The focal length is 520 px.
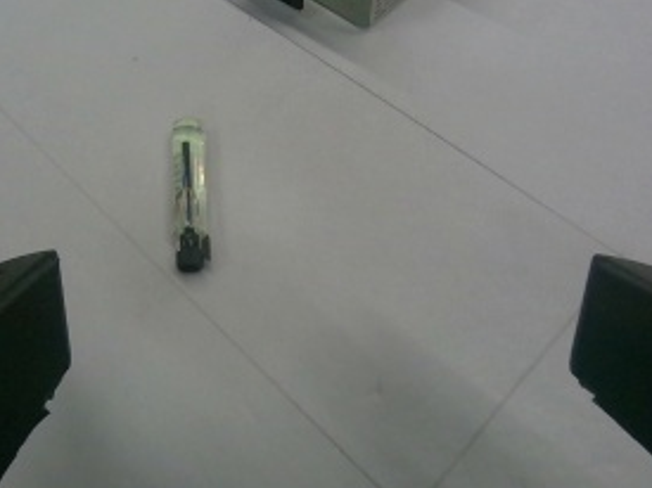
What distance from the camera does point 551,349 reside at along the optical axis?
0.145m

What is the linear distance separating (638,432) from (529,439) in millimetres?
54

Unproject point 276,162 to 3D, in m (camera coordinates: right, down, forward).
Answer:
(-0.017, -0.027, 0.169)

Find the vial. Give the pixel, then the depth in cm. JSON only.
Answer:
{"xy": [190, 193], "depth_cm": 15.7}

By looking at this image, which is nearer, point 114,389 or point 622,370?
point 622,370

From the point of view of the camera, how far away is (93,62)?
7.37 inches

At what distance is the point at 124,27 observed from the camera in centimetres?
19.4

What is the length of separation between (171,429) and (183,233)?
56mm

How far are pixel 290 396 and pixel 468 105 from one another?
0.111 m

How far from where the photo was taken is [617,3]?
0.196 m

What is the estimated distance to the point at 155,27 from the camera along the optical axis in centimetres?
19.4

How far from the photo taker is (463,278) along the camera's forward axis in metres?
0.153

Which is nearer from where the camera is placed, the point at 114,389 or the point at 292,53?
the point at 114,389

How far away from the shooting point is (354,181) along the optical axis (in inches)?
6.54

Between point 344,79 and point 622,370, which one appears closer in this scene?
point 622,370

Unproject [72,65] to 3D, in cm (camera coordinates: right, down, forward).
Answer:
(-9.7, -6.9, 18.7)

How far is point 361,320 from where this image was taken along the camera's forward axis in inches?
5.81

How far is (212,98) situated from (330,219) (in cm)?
6.4
